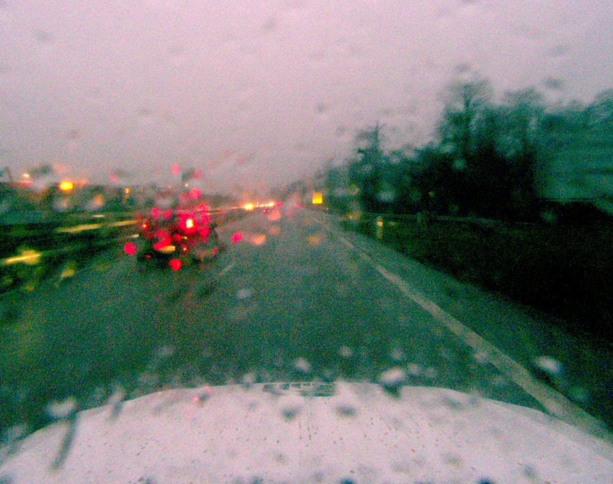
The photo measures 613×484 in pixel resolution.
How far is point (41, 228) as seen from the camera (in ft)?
38.9

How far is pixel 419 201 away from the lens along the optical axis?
41.9m

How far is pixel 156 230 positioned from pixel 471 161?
282 inches

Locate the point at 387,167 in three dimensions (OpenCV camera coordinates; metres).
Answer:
(5.47, -5.05, 32.59)

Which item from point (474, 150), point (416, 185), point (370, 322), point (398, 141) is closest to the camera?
point (370, 322)

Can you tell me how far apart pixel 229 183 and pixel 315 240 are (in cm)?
3601

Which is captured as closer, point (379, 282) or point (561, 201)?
point (561, 201)

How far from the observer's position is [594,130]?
971cm

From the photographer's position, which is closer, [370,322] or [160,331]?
[160,331]

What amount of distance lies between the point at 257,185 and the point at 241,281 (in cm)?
5856

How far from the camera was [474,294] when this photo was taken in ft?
27.1

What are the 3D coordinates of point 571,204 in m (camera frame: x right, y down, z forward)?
(6.46, -0.93, 11.88)

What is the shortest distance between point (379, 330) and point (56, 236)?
35.3ft

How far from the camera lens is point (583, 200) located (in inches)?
387

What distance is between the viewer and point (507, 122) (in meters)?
10.1

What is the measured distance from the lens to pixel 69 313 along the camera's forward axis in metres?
6.68

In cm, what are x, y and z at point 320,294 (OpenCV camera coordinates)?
(22, 86, 818)

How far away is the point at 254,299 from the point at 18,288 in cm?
483

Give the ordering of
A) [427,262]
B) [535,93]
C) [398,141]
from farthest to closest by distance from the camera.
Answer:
[398,141]
[427,262]
[535,93]

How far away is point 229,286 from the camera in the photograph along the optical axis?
8999mm

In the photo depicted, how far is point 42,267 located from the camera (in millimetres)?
11314

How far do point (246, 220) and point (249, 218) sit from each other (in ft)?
1.46

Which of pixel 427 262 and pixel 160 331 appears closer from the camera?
pixel 160 331
